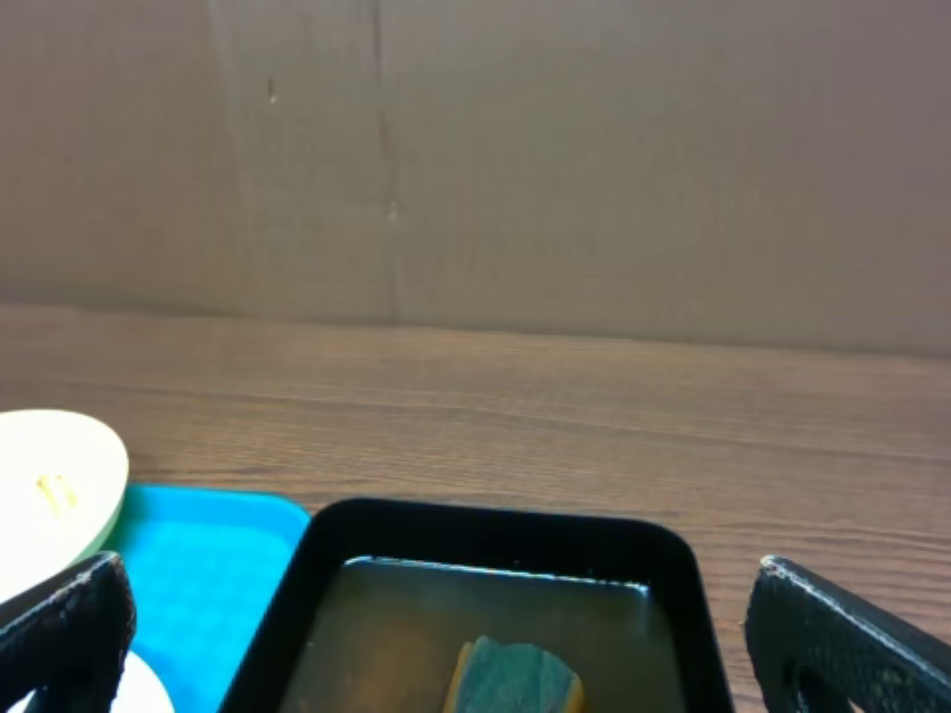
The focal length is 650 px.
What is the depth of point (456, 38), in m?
0.529
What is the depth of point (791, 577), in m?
0.084
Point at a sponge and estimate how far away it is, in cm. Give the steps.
Pixel: (514, 680)
Edges: (454, 674), (575, 674)
Size in the image = 575 - 454 = 121 px
Actual size: about 4.8 cm
Distance = focal length * actual size / size in the image = 650 * 4.8 / 121 = 25.8 cm
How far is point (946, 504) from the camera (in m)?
0.385
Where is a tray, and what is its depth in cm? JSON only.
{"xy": [413, 577], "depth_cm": 33.6}
